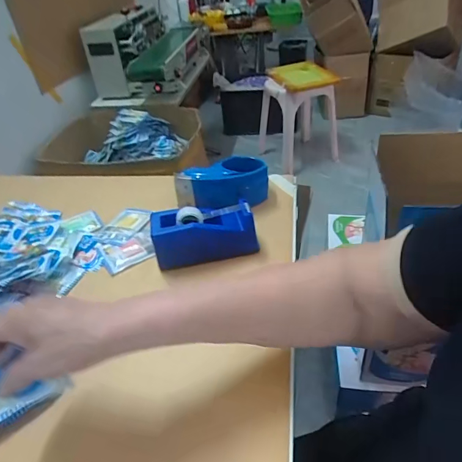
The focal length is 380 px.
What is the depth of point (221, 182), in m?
0.618
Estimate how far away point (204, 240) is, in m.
0.524
